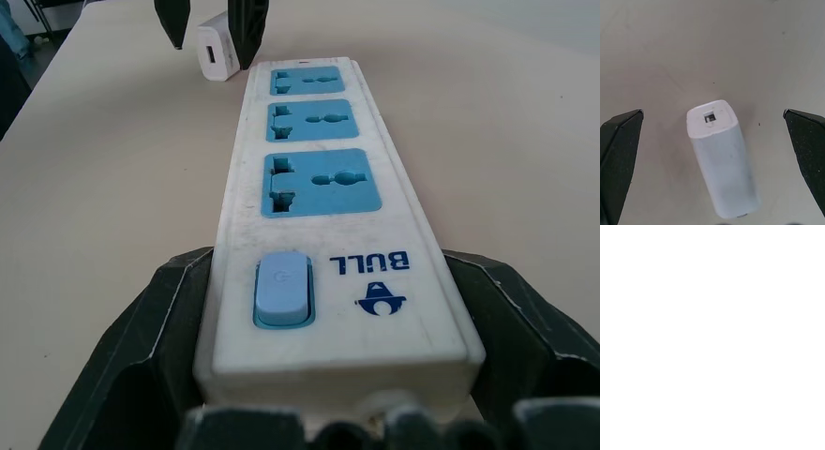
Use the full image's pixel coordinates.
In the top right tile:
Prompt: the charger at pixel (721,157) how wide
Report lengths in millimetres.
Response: 22 mm

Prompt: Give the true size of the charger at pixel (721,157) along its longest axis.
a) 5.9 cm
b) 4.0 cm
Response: a) 5.9 cm

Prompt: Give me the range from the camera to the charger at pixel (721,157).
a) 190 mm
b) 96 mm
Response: b) 96 mm

